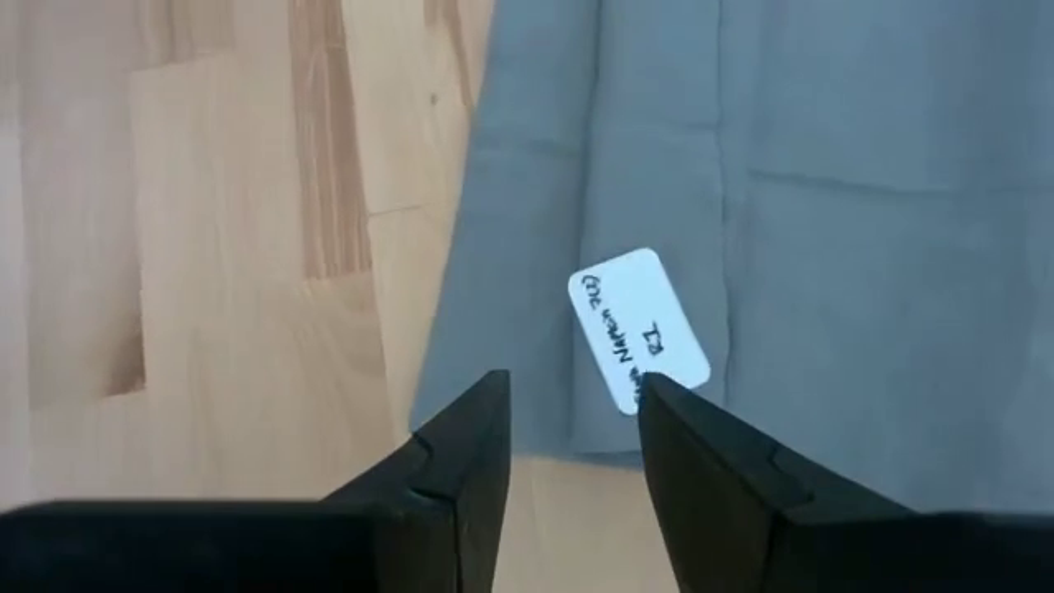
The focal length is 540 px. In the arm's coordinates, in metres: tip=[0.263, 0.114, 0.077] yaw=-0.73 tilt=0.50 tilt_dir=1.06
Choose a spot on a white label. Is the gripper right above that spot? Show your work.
White label: at (639, 330)
Spot straight below the gripper: (586, 381)
Offset right in the picture ≈ 0.019 m
Offset up in the picture ≈ 0.017 m
Picture right, in the arm's axes = (cos(yaw), sin(yaw)) = (cos(-0.73), sin(-0.73)) = (0.745, -0.667)
Picture up, in the arm's axes = (-sin(yaw), cos(yaw)) = (0.667, 0.745)
Move = offset right × picture right + offset up × picture up = 0.019 × (0.745, -0.667) + 0.017 × (0.667, 0.745) = (0.025, 0.000) m
New position = tip + move = (0.263, 0.114) + (0.025, 0.000) = (0.288, 0.114) m
Distance to move = √(0.025² + 0.000²) = 0.025 m
Lined up (within 0.02 m)? 0.025 ≥ 0.02, so no
